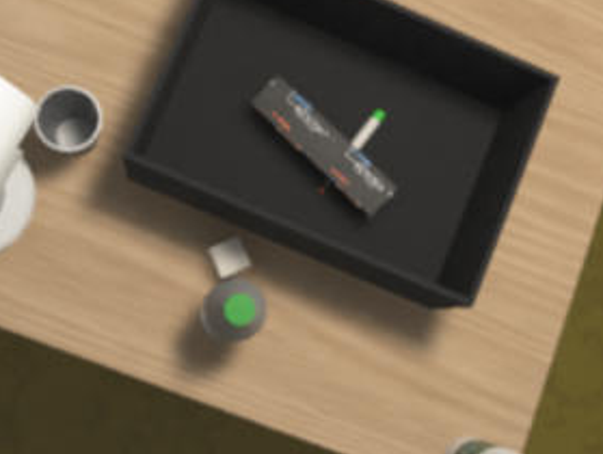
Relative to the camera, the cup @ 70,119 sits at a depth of 1.20 meters.
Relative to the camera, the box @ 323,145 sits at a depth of 1.19 meters.
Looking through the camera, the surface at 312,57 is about 1.25 meters away.
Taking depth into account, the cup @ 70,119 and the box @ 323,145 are 0.29 meters apart.
